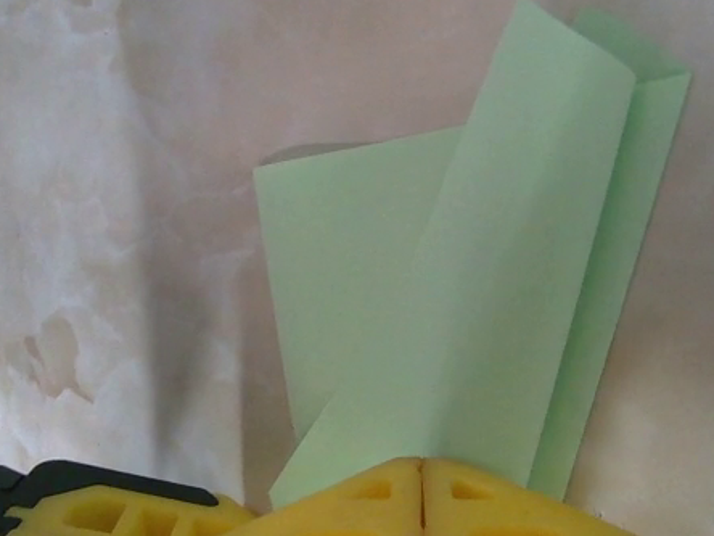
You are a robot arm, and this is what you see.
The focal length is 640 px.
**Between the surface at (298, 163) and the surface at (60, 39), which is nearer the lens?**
surface at (298, 163)

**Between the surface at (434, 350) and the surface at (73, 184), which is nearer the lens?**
surface at (434, 350)

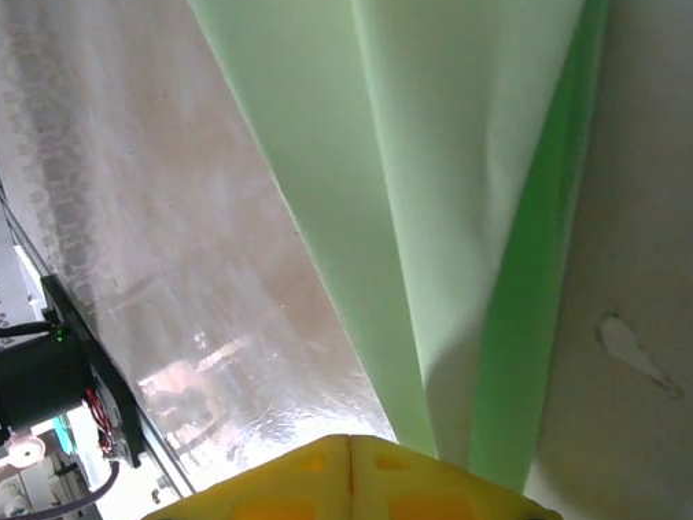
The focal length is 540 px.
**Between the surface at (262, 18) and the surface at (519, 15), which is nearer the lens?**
surface at (519, 15)

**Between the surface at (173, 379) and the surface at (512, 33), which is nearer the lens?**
surface at (512, 33)

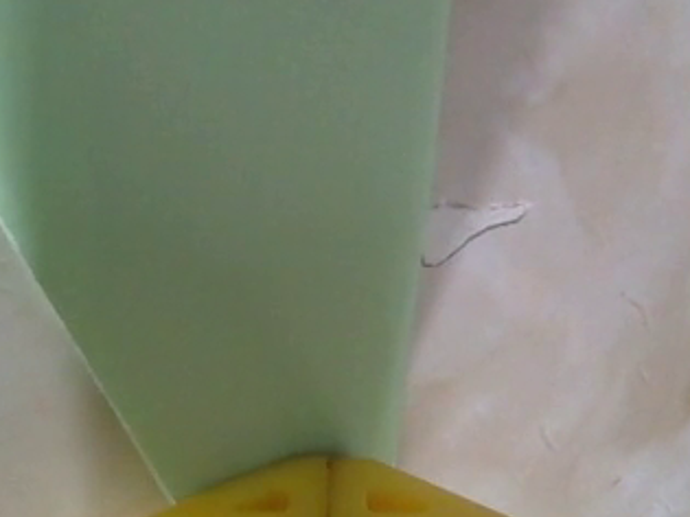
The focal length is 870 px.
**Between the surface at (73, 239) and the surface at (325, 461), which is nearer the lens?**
surface at (73, 239)

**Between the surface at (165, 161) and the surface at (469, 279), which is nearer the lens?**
surface at (165, 161)

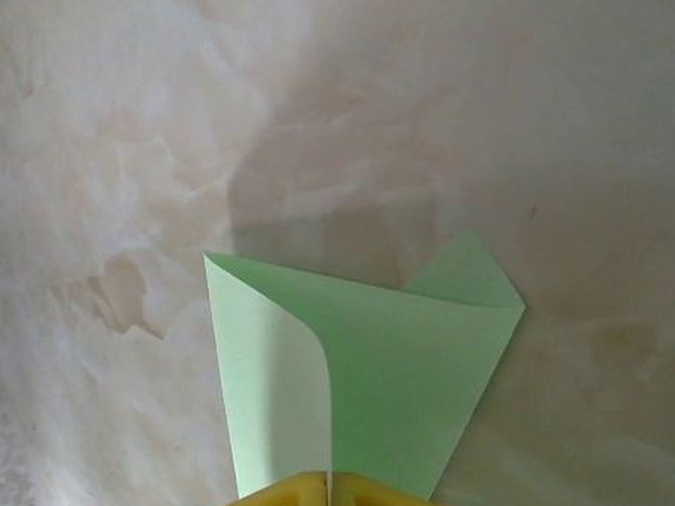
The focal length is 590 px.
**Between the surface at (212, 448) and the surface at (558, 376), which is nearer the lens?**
surface at (558, 376)

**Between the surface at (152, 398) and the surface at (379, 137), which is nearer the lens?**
surface at (379, 137)

